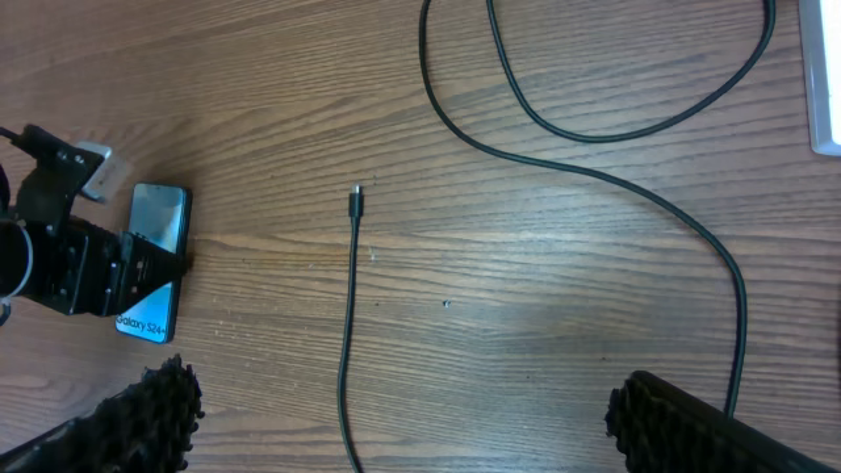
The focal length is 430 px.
Prompt: If you widened the canvas to add room next to the phone located at (159, 222) on the side away from the white power strip located at (816, 47), which edge would you extend, left or right?
Response: left

Prompt: Turn this picture upside down. Is the phone located at (159, 222) then on the left or right of the white power strip located at (816, 47)?
Response: right

Prompt: To make 'the white power strip located at (816, 47) is ___ the camera than the phone located at (159, 222)' true, which would you put in the blank, closer to or farther from?
Response: closer to

